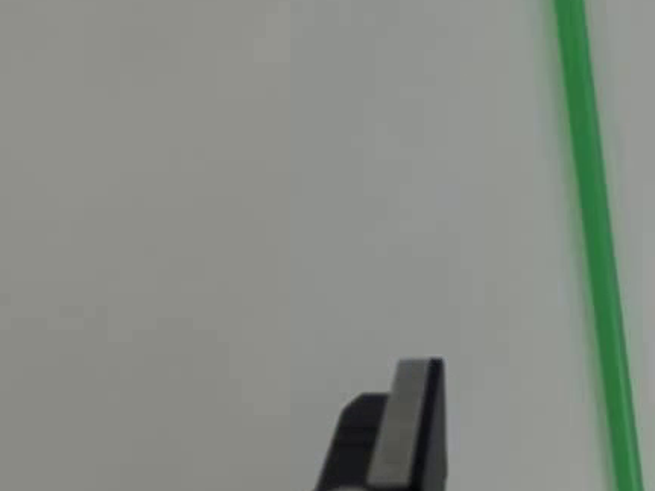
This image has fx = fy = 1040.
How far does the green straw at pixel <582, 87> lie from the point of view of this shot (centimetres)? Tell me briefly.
Maybe 28 centimetres.
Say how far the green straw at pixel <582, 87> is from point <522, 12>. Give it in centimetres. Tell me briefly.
approx 3 centimetres
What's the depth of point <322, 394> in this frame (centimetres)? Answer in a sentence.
It's about 30 centimetres away.
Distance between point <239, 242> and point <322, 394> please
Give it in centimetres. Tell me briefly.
Close to 5 centimetres.
